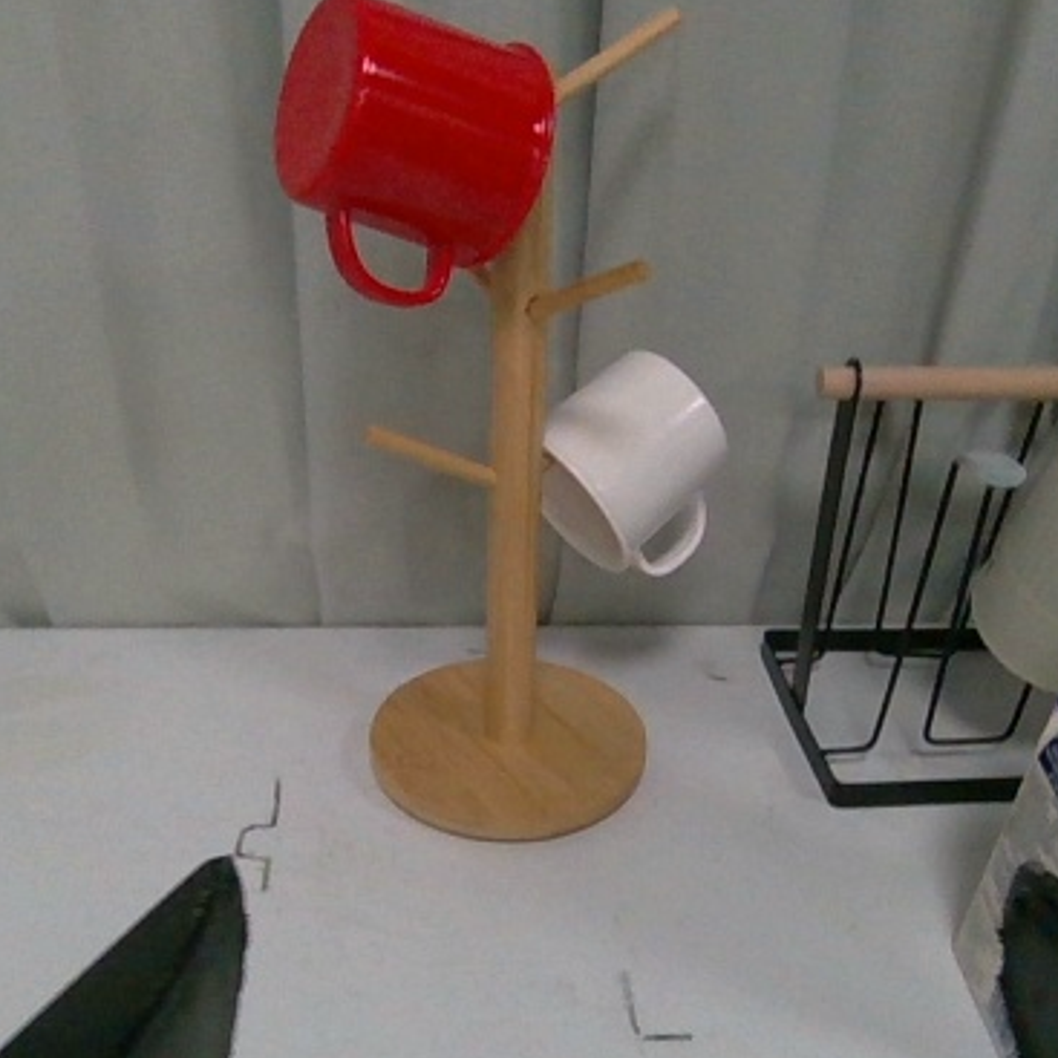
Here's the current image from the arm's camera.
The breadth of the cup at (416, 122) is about 9 centimeters.
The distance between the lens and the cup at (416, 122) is 34 centimeters.
